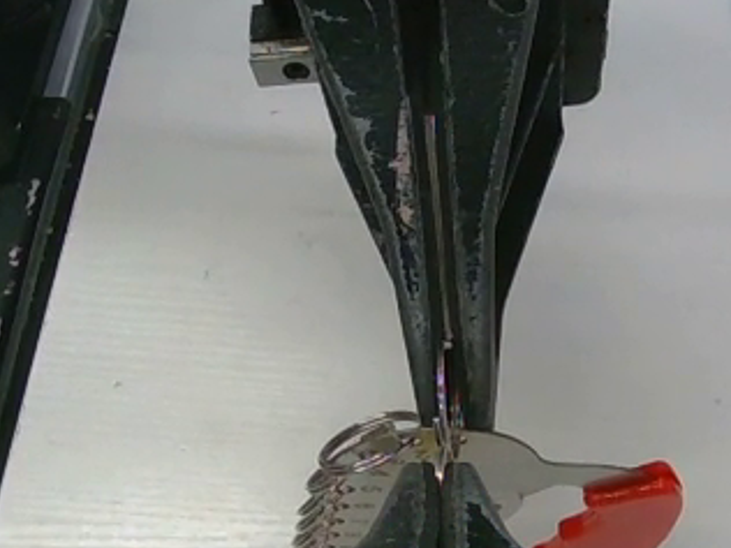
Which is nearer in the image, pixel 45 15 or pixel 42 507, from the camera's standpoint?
pixel 42 507

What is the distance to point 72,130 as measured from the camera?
416 mm

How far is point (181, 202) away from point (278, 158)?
4.7cm

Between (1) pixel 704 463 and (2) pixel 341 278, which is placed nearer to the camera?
(1) pixel 704 463

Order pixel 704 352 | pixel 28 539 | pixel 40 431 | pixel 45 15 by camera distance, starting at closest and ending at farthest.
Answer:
1. pixel 28 539
2. pixel 40 431
3. pixel 704 352
4. pixel 45 15

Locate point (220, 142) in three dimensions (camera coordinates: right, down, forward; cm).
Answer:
(-6.3, -5.7, 41.5)

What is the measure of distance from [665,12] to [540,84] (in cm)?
34.2

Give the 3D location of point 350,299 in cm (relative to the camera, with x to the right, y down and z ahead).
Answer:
(-0.5, 1.1, 37.0)

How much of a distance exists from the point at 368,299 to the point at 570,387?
8.8cm

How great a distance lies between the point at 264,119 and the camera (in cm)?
42.4

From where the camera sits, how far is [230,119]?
0.423 meters

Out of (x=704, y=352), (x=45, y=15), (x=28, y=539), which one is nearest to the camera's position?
(x=28, y=539)

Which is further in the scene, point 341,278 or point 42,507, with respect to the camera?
point 341,278

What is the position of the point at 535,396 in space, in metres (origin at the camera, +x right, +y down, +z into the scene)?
(0.066, 0.048, 0.345)

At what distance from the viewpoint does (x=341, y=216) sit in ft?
1.292

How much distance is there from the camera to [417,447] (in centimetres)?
16.3

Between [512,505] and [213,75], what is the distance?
30.9 cm

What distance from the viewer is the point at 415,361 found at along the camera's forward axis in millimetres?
162

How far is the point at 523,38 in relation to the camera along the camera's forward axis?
146 mm

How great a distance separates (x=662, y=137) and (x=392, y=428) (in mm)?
303

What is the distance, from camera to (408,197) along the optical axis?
0.509 ft

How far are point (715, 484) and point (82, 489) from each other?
0.233 m

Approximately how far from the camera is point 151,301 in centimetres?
36.8
